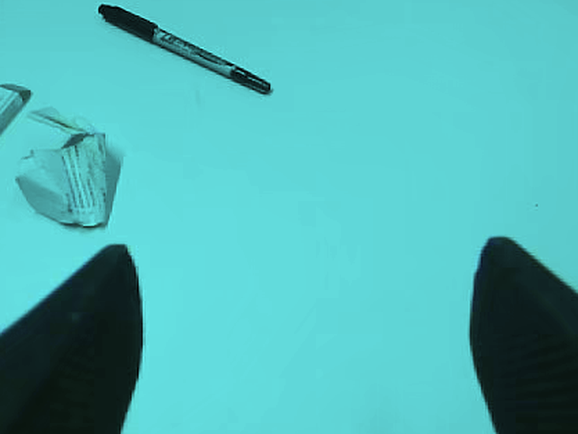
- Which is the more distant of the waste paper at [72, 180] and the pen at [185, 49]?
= pen
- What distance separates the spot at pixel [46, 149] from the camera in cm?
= 39.3
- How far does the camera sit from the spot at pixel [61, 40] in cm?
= 46.4
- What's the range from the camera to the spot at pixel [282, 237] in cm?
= 38.6
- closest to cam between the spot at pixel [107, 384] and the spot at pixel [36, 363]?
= spot at pixel [36, 363]
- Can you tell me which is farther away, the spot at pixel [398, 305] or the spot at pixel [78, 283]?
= spot at pixel [398, 305]
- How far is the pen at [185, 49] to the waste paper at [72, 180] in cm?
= 12.6
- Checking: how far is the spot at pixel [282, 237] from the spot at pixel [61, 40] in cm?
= 21.5
